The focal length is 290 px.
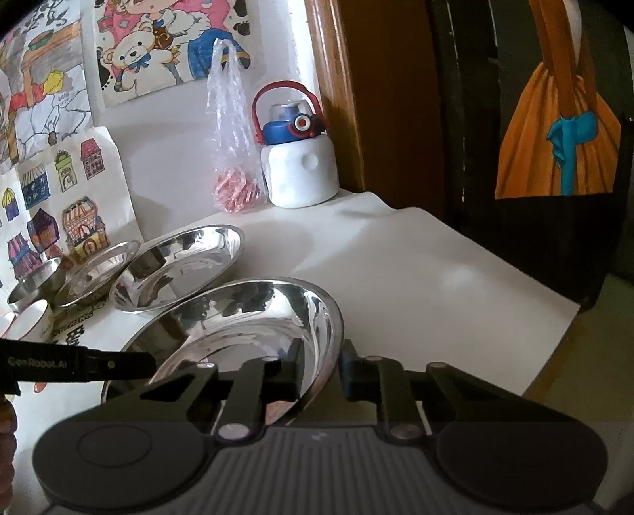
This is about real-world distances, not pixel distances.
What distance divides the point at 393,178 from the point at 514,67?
420 millimetres

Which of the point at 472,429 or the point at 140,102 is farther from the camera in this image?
the point at 140,102

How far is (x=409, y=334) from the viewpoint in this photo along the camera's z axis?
0.200m

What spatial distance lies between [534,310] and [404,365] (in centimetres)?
12.2

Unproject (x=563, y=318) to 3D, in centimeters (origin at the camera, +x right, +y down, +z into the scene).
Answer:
(19.5, 3.5, 17.2)

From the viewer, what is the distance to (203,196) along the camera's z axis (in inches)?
18.85

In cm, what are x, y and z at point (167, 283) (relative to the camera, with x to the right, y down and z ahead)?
(-17.3, 1.0, 30.1)

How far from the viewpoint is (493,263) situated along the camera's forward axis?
253 mm

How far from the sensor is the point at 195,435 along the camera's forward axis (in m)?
0.051

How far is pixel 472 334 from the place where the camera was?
188mm

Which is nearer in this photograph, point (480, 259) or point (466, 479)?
point (466, 479)

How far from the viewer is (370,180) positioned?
1.554 feet

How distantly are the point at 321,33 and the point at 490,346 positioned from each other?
0.482 meters

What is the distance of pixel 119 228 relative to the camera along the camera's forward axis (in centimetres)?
41.3

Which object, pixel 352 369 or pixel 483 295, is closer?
pixel 352 369

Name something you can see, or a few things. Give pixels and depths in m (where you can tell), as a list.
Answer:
- steel bowl [35,281]
- sticker [84,227]: 0.378 m
- deep steel plate [245,316]: 0.210 m
- white bowl [34,321]
- plastic bag [235,185]: 0.428 m
- white bottle [297,170]: 0.401 m

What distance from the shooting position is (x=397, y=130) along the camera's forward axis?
17.85 inches

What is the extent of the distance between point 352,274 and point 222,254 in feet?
0.491
